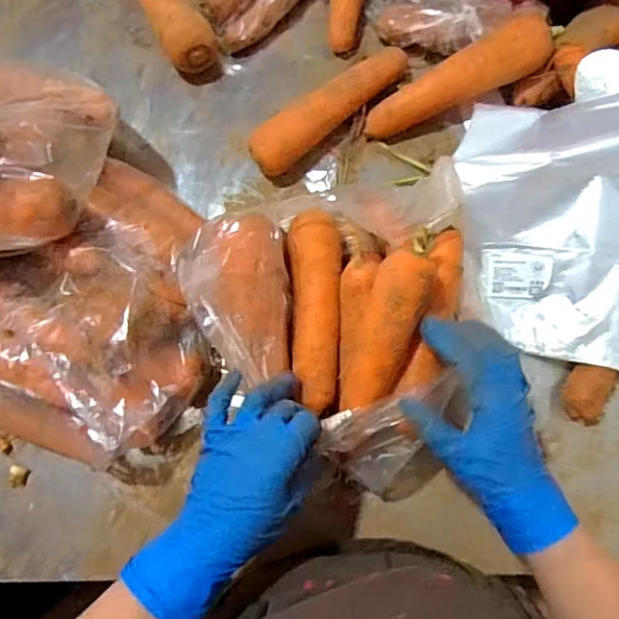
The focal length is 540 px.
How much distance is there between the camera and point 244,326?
450 mm

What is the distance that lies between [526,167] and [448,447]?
0.876ft

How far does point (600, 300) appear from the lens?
495mm

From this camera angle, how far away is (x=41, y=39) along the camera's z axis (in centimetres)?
62.1

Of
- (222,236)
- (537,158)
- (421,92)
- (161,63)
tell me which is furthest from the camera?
(161,63)

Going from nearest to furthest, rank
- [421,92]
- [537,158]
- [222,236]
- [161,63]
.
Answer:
[222,236] → [537,158] → [421,92] → [161,63]

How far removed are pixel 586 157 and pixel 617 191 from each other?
0.149 ft

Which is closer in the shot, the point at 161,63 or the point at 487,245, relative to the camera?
the point at 487,245

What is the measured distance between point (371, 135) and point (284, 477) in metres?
0.369

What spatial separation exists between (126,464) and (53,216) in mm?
233

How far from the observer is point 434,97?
547mm

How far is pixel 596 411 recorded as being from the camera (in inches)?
19.02

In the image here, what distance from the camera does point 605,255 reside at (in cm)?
49.4

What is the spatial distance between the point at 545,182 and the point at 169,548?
17.04 inches

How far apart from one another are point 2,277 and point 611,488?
587 millimetres

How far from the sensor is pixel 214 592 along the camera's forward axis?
0.346m

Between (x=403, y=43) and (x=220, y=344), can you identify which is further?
(x=403, y=43)

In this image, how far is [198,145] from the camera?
1.948 feet

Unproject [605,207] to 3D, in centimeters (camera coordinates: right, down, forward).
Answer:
(27.4, -9.5, 49.1)

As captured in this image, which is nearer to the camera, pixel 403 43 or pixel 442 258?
pixel 442 258

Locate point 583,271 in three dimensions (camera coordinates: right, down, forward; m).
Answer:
(0.259, -0.036, 0.500)

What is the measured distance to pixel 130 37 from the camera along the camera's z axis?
623mm

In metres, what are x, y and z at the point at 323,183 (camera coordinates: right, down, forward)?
(0.015, -0.135, 0.575)
